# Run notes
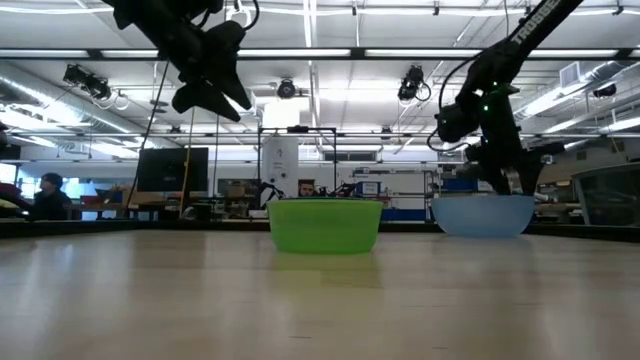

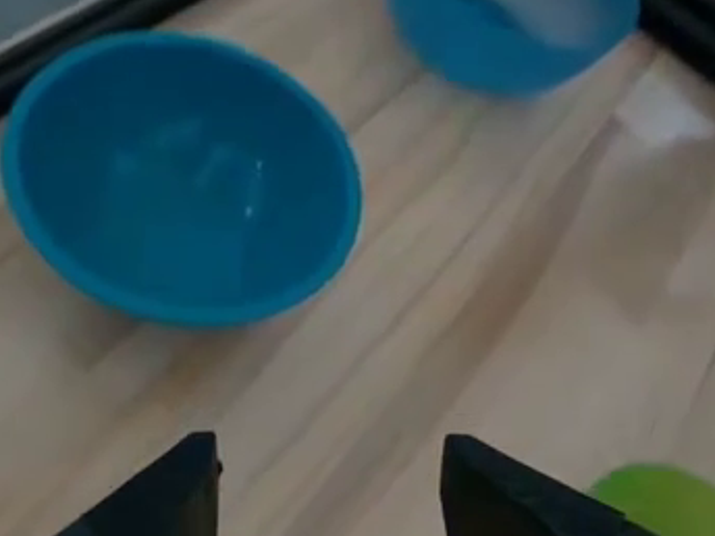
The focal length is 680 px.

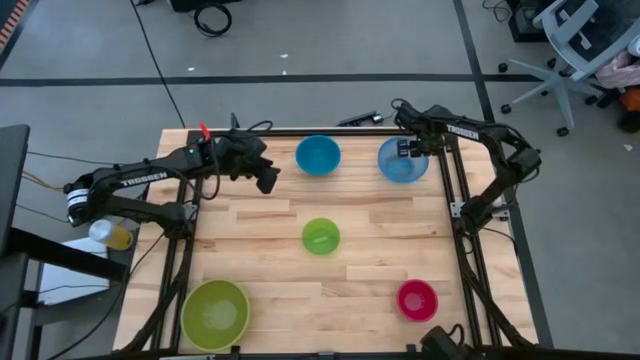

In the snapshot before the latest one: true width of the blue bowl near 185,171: 152 millimeters
